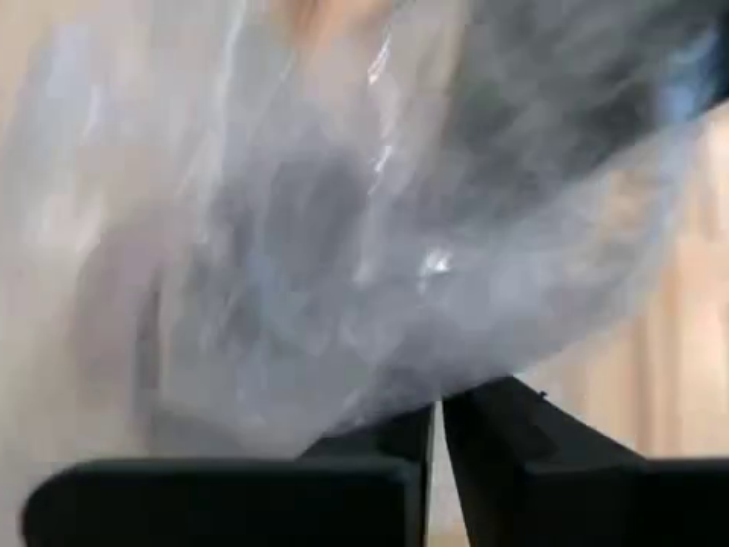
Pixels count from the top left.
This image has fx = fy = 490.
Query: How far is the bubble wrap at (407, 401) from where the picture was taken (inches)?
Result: Approximately 2.9 inches.
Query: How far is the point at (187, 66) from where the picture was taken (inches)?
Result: Approximately 9.5 inches.
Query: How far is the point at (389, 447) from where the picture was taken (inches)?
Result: Approximately 2.4 inches.
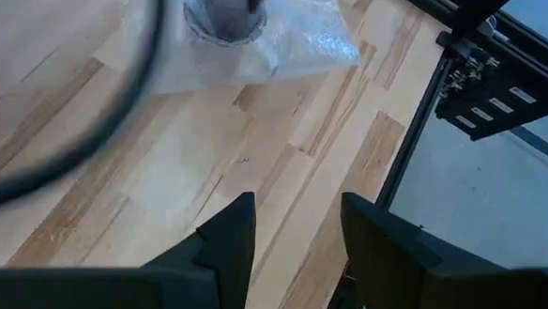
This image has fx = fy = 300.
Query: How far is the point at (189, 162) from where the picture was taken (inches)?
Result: Approximately 14.3 inches.
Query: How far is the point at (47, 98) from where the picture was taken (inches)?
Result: Approximately 13.9 inches.
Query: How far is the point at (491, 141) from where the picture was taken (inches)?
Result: Approximately 56.6 inches.
